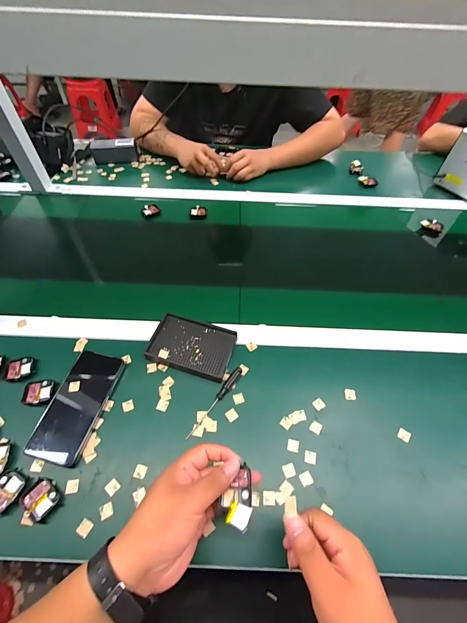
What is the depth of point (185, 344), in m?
0.48
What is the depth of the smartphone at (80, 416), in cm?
43.6
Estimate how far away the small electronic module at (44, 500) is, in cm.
36.8
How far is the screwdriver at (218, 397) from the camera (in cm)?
44.1
